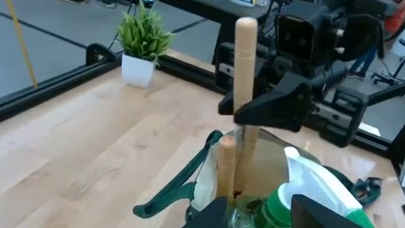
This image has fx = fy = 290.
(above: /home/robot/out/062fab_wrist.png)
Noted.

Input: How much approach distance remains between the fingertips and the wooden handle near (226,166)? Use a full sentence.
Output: The remaining forward travel before the fingers are even with the wooden handle near (226,166) is 15.6 centimeters.
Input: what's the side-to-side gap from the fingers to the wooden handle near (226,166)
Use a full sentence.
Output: The left-right offset of the wooden handle near (226,166) with respect to the end effector is 1.5 centimeters to the left.
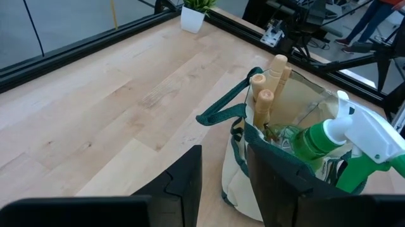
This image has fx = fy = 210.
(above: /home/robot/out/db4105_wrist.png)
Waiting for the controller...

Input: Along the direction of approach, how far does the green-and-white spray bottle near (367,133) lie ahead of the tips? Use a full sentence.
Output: In the pointing direction, the distance still to close between the jaws and the green-and-white spray bottle near (367,133) is 5.6 centimeters.
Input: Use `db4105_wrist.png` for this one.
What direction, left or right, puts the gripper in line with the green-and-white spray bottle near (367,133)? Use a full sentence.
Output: Relative to the end effector, the green-and-white spray bottle near (367,133) falls on the right.
